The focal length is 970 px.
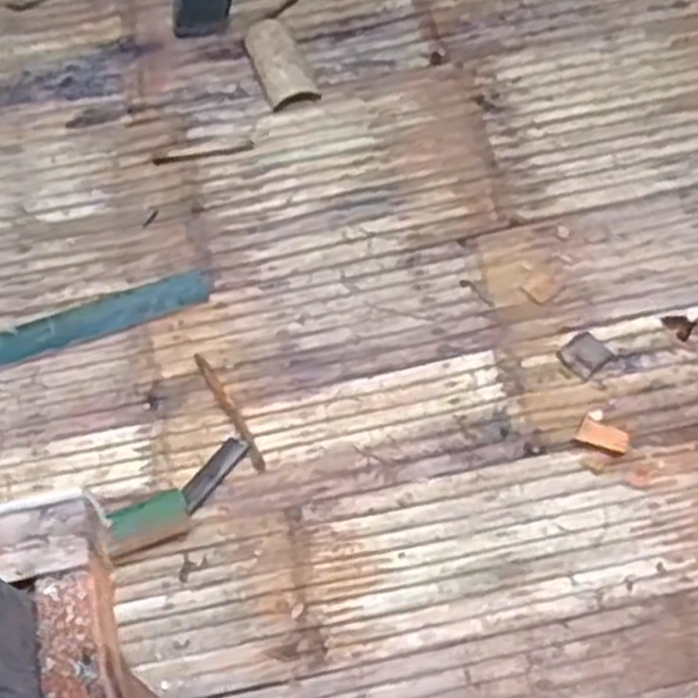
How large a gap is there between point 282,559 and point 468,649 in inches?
8.66

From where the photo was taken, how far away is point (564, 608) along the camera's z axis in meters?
1.02

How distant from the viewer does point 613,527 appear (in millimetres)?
1068

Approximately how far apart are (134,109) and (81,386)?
0.47 metres

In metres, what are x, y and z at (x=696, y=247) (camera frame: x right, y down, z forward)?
(0.441, -0.128, 1.279)

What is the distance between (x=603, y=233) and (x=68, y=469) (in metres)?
0.74

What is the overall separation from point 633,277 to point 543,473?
0.31m

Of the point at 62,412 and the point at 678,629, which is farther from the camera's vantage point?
the point at 62,412

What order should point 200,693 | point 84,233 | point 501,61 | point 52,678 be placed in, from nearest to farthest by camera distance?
point 52,678 → point 200,693 → point 84,233 → point 501,61

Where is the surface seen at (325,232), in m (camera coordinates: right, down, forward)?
(-0.032, -0.153, 1.304)

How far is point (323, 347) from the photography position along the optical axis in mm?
1199

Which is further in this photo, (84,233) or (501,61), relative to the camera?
(501,61)

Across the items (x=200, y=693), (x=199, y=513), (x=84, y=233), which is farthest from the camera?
(x=84, y=233)

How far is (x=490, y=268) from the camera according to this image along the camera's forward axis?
126.2 centimetres

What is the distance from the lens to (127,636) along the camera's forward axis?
3.352ft

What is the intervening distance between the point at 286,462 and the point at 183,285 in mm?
290

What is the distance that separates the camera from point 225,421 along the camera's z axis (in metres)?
1.15

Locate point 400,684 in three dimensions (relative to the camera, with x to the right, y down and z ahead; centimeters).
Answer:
(5.3, 34.4, 98.2)

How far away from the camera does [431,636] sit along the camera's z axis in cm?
100.7

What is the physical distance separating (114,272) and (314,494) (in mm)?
414

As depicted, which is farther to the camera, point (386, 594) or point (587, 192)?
point (587, 192)

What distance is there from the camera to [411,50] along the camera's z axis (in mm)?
1486

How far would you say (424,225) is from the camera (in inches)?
51.32
